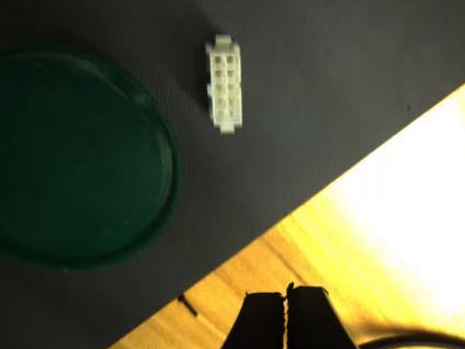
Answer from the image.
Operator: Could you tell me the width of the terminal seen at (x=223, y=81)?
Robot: Approximately 10 millimetres
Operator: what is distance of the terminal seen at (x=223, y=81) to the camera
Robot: Approximately 208 millimetres
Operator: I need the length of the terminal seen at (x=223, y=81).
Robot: Approximately 31 millimetres
